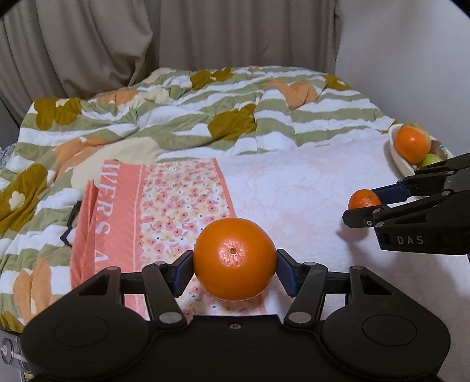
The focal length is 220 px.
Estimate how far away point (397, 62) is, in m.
0.65
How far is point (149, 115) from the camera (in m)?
0.70
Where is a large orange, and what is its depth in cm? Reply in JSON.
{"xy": [234, 260], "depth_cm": 12.6}
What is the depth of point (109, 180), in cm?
27.2
